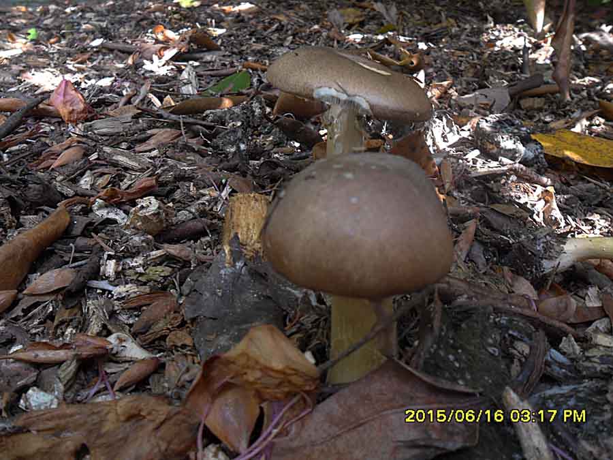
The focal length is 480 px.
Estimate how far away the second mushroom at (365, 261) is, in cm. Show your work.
Endpoints: (302, 170), (394, 355)
Real size: about 10.4 cm
Size in the image = sqrt((394 - 302)^2 + (355 - 170)^2) = 207 px
Distance from the camera = focal length * real size / size in the image = 480 * 10.4 / 207 = 24.1 cm
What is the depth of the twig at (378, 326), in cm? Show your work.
Endpoints: (318, 372), (434, 287)
Real size: about 7.0 cm
Size in the image = sqrt((434 - 318)^2 + (372 - 287)^2) = 144 px
Distance from the camera = focal length * real size / size in the image = 480 * 7.0 / 144 = 23.3 cm
